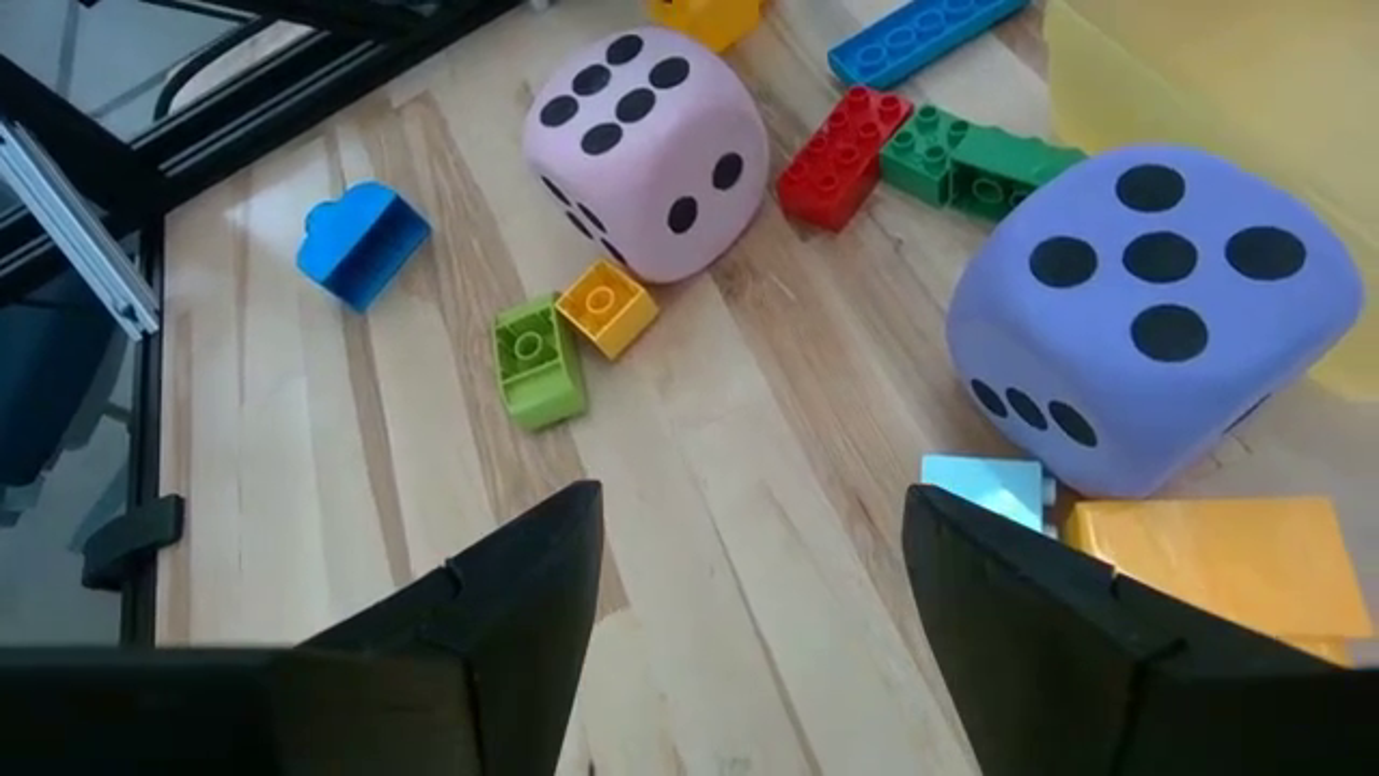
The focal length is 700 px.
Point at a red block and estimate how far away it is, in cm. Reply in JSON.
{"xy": [856, 149], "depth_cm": 30.7}
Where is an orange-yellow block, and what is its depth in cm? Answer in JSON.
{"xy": [1207, 548], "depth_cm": 19.6}
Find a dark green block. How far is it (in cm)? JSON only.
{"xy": [972, 160], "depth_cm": 27.6}
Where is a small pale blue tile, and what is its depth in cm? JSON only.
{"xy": [990, 486], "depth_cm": 23.6}
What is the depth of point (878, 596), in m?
0.247
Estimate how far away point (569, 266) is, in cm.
35.6
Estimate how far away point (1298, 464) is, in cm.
22.5
